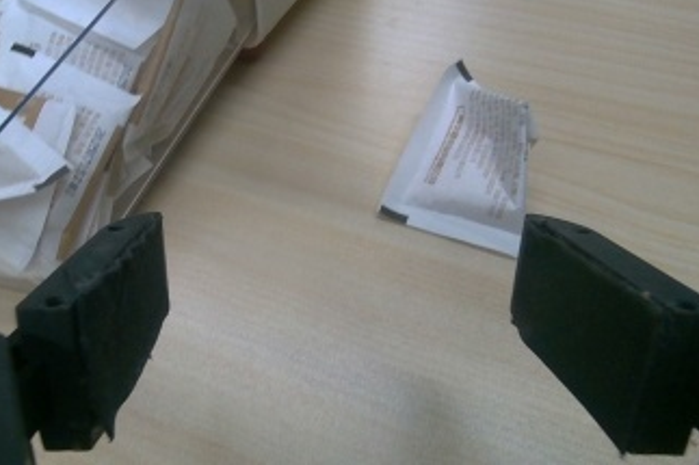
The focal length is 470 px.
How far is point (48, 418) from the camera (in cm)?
6.4
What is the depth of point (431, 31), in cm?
22.7
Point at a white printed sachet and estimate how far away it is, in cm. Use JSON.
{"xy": [453, 195], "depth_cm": 15.8}
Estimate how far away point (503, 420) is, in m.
0.124
